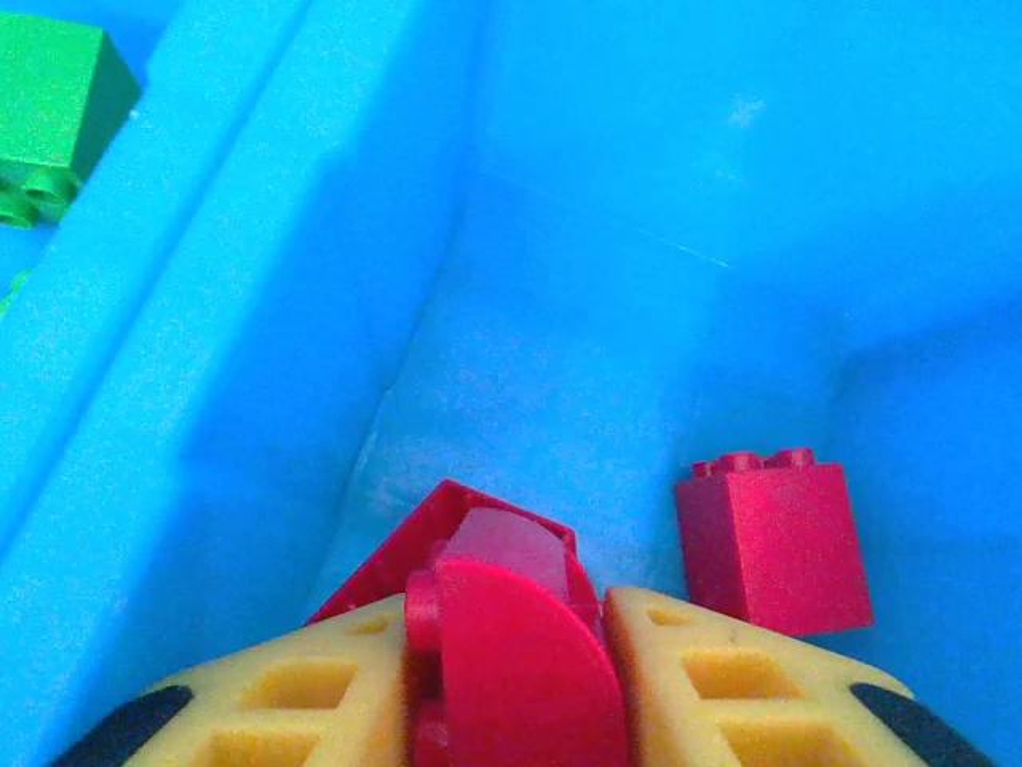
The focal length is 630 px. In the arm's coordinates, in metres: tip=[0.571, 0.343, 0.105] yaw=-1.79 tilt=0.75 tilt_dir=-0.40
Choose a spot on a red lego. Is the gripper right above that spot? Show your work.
Red lego: at (511, 663)
Spot straight below the gripper: (520, 620)
Gap right in the image ≈ -0.005 m
Gap up in the image ≈ -0.003 m
Image right, in the arm's axes = (cos(yaw), sin(yaw)) = (cos(-1.79), sin(-1.79)) = (-0.217, -0.976)
Image up, in the arm's axes = (-sin(yaw), cos(yaw)) = (0.976, -0.217)
Move = gap right · image right + gap up · image up = -0.005 · (-0.217, -0.976) + (-0.003) · (0.976, -0.217) = (-0.002, 0.006) m
Goal = tip + move = (0.571, 0.343) + (-0.002, 0.006) = (0.569, 0.349) m
Distance to move = √((-0.002)² + 0.006²) = 0.006 m
Lined up (within 0.02 m)? 0.006 < 0.02, so yes
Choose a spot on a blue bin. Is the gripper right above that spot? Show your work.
Blue bin: at (240, 320)
Spot straight below the gripper: (520, 620)
Gap right in the image ≈ -0.034 m
Gap up in the image ≈ 0.031 m
Image right, in the arm's axes = (cos(yaw), sin(yaw)) = (cos(-1.79), sin(-1.79)) = (-0.217, -0.976)
Image up, in the arm's axes = (-sin(yaw), cos(yaw)) = (0.976, -0.217)
Move = gap right · image right + gap up · image up = -0.034 · (-0.217, -0.976) + 0.031 · (0.976, -0.217) = (0.038, 0.026) m
Goal = tip + move = (0.571, 0.343) + (0.038, 0.026) = (0.609, 0.369) m
Distance to move = √(0.038² + 0.026²) = 0.046 m
Lined up (within 0.02 m)? 0.046 ≥ 0.02, so no
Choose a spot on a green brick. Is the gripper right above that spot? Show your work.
Green brick: at (56, 104)
Spot straight below the gripper: (520, 620)
Gap right in the image ≈ -0.100 m
Gap up in the image ≈ 0.111 m
Image right, in the arm's axes = (cos(yaw), sin(yaw)) = (cos(-1.79), sin(-1.79)) = (-0.217, -0.976)
Image up, in the arm's axes = (-sin(yaw), cos(yaw)) = (0.976, -0.217)
Move = gap right · image right + gap up · image up = -0.100 · (-0.217, -0.976) + 0.111 · (0.976, -0.217) = (0.130, 0.074) m
Goal = tip + move = (0.571, 0.343) + (0.130, 0.074) = (0.701, 0.417) m
Distance to move = √(0.130² + 0.074²) = 0.150 m
Lined up (within 0.02 m)? 0.150 ≥ 0.02, so no
